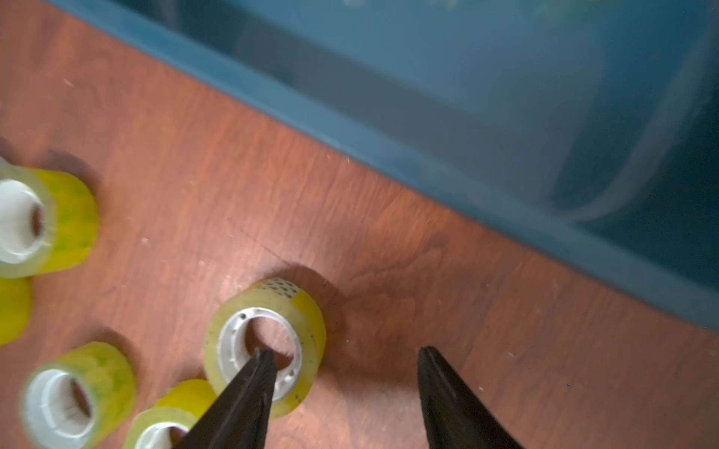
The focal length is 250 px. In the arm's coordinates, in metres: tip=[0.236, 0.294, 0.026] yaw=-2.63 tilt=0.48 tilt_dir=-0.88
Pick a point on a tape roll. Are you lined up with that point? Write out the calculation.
Tape roll: at (311, 329)
Spot straight below the gripper: (356, 343)
Error right in the image ≈ -0.017 m
Error up in the image ≈ 0.011 m
Image right, in the arm's axes = (cos(yaw), sin(yaw)) = (cos(-2.63), sin(-2.63)) = (-0.872, -0.490)
Image up, in the arm's axes = (-sin(yaw), cos(yaw)) = (0.490, -0.872)
Move = error right * image right + error up * image up = -0.017 * (-0.872, -0.490) + 0.011 * (0.490, -0.872) = (0.020, -0.001) m
Goal = tip + move = (0.236, 0.294) + (0.020, -0.001) = (0.256, 0.293) m
Distance to move = sqrt(0.020^2 + (-0.001)^2) = 0.02002 m
Lined up (within 0.02 m)? 0.02002 >= 0.02, so no
